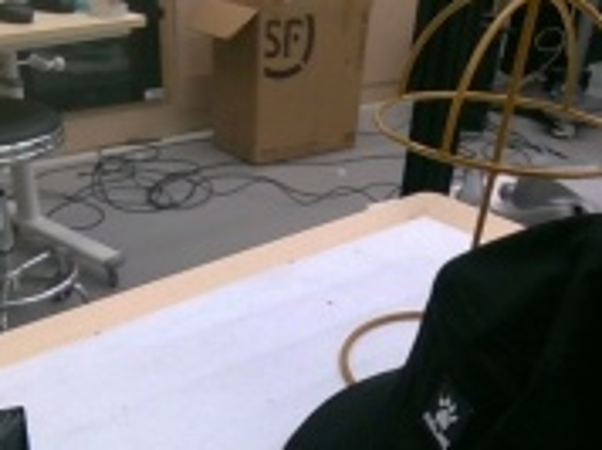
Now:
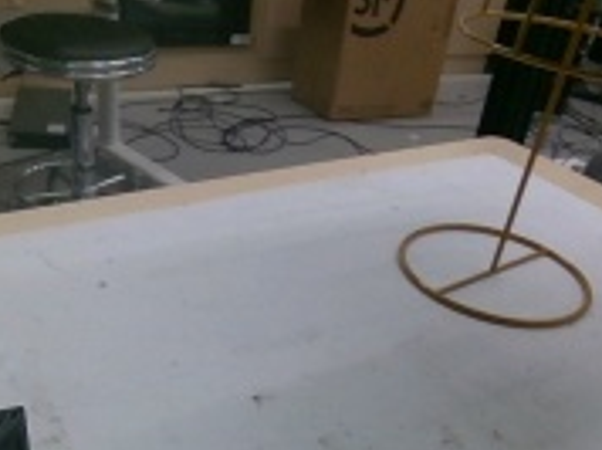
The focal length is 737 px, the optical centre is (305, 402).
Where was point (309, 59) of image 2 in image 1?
[225, 106]
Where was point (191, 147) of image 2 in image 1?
[116, 210]
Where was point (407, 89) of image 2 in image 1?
[328, 124]
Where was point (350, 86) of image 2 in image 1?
[270, 129]
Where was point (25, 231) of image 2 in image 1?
out of view
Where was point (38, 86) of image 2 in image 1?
out of view
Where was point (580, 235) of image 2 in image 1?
hidden
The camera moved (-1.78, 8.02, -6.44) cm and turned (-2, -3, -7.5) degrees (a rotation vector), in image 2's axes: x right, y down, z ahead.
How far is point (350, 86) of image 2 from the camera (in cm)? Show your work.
Match in image 1: (270, 129)
Lens distortion: small
With the camera's turn undone = (270, 129) rotated by (2, 3, 7.5) degrees = (346, 100)
Parallax in y = 100 - 86 = 14 px
Pixels from centre = 100 - 402 = -302 px
Depth = (focal length * move down - pixels from centre * move ahead) / parallax = (737 * 8.02 - (-302) * (-6.44)) / 14 = (5910.74 - 1944.88) / 14 = 3965.86 / 14 = 283.3 cm
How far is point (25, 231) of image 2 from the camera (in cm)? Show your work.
Match in image 1: out of view, so can't triangulate
Depth: about 55.8 cm
